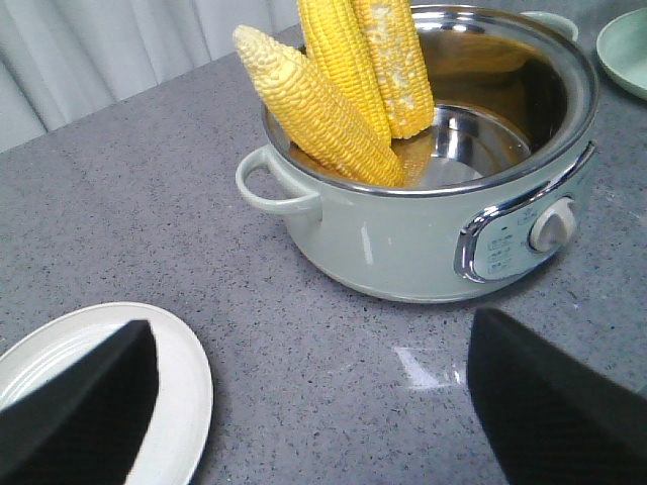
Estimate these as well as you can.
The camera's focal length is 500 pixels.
Find how much deeper the spot at 356,125 is than the spot at 548,470 in this image. No need to be exact.
approx. 26 cm
The glossy white plate located at 187,394 or the spot at 150,46, farther from camera?
the spot at 150,46
Work out how far the spot at 420,197 is from the glossy white plate located at 187,394. No need to be exact.
approx. 22 cm
Where along the depth axis is the spot at 585,83, counting from the camera? No need to be exact.
approx. 34 cm
